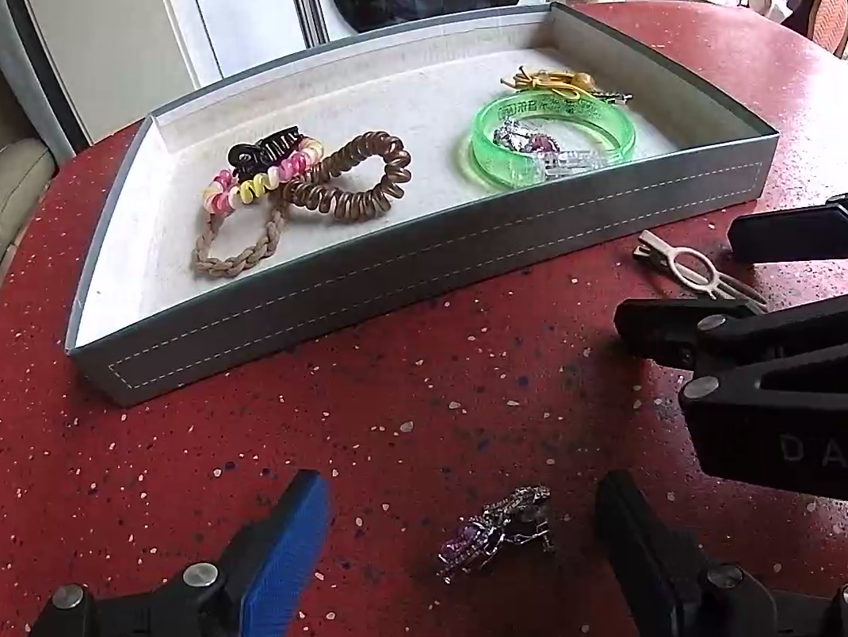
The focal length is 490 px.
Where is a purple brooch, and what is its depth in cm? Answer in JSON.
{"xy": [494, 532], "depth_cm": 11.8}
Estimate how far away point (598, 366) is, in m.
0.149
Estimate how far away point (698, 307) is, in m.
0.114
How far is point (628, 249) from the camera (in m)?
0.177
